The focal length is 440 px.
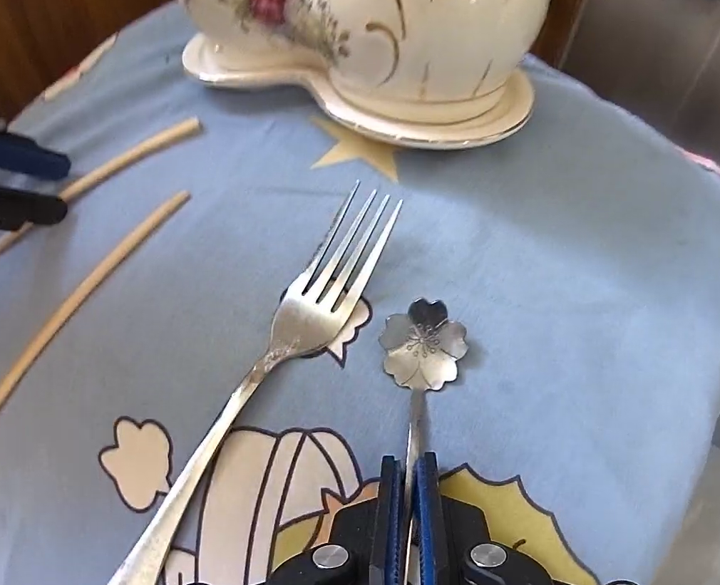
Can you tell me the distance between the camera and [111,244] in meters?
0.17

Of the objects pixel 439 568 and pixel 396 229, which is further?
pixel 396 229

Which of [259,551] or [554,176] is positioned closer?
[259,551]

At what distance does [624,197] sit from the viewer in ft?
0.57

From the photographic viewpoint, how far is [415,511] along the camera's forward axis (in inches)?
3.98

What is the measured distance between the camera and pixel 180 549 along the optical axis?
4.27 inches

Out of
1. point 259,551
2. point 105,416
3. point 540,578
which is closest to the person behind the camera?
point 540,578

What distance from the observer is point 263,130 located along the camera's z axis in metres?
0.19

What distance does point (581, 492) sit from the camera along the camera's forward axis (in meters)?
0.11

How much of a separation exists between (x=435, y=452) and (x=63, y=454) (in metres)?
0.13

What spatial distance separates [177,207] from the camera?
0.567 ft

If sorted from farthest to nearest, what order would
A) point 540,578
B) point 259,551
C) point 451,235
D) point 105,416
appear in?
point 451,235 > point 105,416 > point 259,551 > point 540,578

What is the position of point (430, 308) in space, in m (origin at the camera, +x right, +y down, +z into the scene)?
(0.023, 0.005, 0.143)

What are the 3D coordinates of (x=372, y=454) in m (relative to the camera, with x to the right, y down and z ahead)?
(0.003, 0.048, 0.123)

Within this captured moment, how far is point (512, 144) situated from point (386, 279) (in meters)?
0.09

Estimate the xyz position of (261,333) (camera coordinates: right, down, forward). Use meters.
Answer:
(-0.033, 0.013, 0.144)

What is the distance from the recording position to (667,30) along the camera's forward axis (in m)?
0.24

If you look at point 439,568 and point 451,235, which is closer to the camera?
point 439,568

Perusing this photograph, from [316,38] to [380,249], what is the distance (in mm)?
89

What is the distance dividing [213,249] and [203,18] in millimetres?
111

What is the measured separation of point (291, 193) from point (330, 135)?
0.04 meters

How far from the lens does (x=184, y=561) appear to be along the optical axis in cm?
10.7

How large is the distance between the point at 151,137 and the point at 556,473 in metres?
0.23
